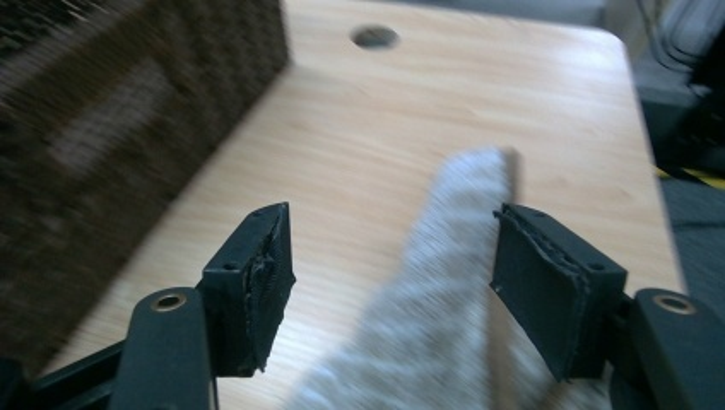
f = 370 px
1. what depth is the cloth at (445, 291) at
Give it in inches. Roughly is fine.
around 8 inches
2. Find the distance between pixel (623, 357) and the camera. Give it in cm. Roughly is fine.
around 6 centimetres
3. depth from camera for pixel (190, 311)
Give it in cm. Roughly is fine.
around 6 centimetres
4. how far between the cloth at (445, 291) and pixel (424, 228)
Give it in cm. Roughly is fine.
around 4 centimetres
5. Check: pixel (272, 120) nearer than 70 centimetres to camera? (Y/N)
Y
